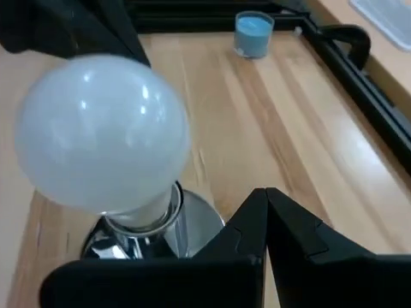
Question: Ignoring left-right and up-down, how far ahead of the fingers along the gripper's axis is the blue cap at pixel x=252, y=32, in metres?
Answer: Still 0.292 m.

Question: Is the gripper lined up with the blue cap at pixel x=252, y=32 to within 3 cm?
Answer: No.

